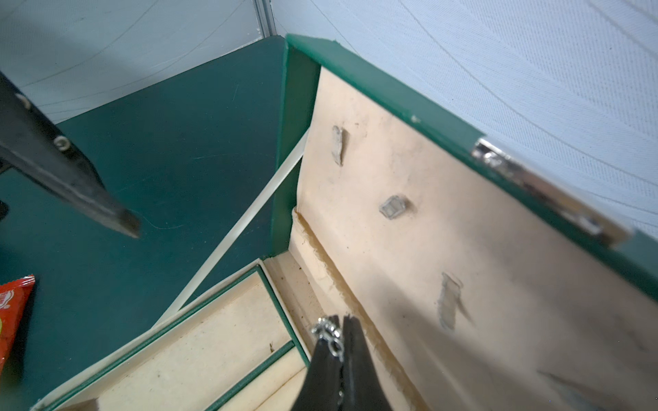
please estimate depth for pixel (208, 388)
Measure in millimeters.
roughly 173 mm
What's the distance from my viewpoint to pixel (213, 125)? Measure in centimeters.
roughly 40.3 cm
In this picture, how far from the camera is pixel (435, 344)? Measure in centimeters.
roughly 10.9 cm
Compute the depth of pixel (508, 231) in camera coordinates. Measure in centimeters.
roughly 7.0 cm
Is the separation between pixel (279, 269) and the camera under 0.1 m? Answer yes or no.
no
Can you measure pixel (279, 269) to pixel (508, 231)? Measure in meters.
roughly 0.180 m
